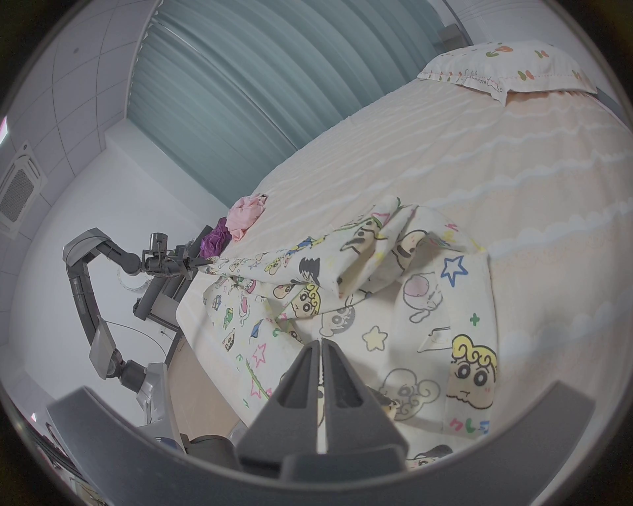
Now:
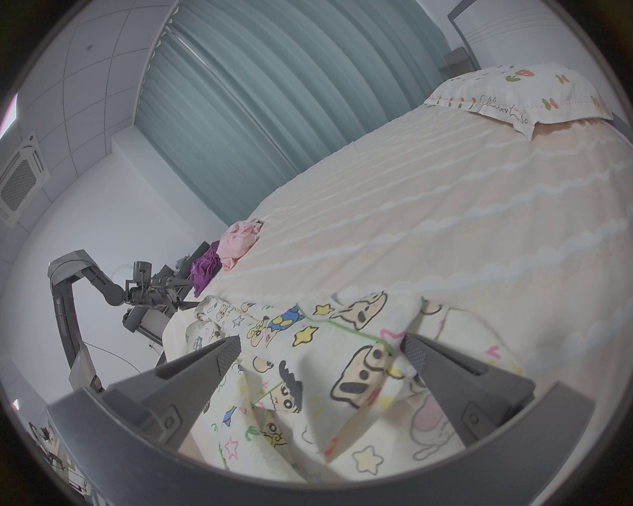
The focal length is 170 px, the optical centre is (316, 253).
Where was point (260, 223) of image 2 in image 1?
[264, 197]
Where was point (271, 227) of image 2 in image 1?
[275, 197]
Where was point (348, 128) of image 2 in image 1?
[345, 105]
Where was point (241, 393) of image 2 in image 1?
[266, 310]
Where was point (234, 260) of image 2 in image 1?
[243, 230]
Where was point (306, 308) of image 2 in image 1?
[317, 236]
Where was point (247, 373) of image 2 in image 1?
[268, 299]
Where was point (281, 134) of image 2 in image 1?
[278, 113]
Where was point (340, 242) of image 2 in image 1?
[340, 195]
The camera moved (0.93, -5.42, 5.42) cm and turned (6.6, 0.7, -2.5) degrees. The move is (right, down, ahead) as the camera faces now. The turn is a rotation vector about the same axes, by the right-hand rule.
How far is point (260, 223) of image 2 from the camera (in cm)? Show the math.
In image 1: (264, 197)
Lens distortion: small
Corrected for the turn = (264, 197) rotated by (-6.6, -0.7, 2.5) degrees = (265, 216)
Shift in y = 216 - 223 = -7 px, too small to triangulate
Estimated depth ≈ 77.6 cm
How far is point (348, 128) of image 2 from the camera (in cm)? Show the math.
In image 1: (345, 105)
Lens distortion: too large to triangulate
Estimated depth ≈ 115.2 cm
